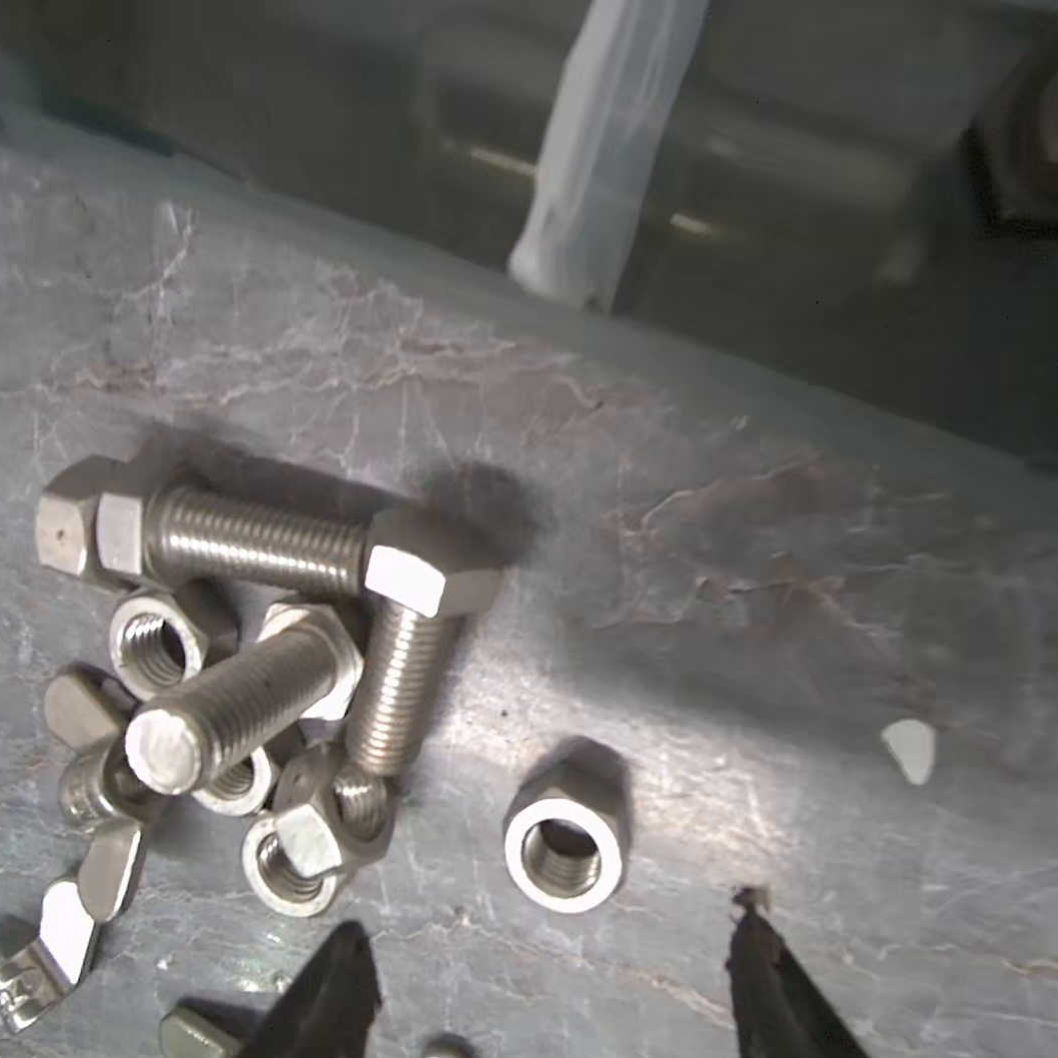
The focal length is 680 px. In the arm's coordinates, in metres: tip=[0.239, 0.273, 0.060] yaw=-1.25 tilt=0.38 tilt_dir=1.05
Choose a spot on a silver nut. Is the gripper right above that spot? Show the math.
Silver nut: at (563, 850)
Going straight down, the gripper lands at: (591, 811)
Error right in the image ≈ -0.008 m
Error up in the image ≈ -0.014 m
Image right, in the arm's axes = (cos(yaw), sin(yaw)) = (cos(-1.25), sin(-1.25)) = (0.315, -0.949)
Image up, in the arm's axes = (-sin(yaw), cos(yaw)) = (0.949, 0.315)
Move = error right × image right + error up × image up = -0.008 × (0.315, -0.949) + (-0.014) × (0.949, 0.315) = (-0.016, 0.003) m
New position = tip + move = (0.239, 0.273) + (-0.016, 0.003) = (0.223, 0.276) m
Distance to move = √((-0.016)² + 0.003²) = 0.016 m
Lined up (within 0.02 m)? 0.016 < 0.02, so yes
